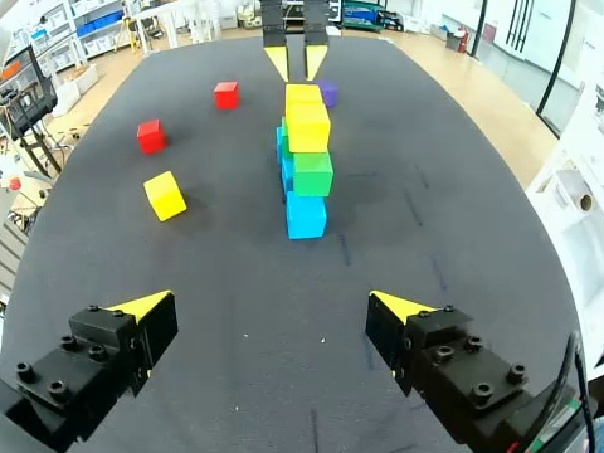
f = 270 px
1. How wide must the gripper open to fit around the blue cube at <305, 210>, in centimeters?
It's about 3.1 centimeters across.
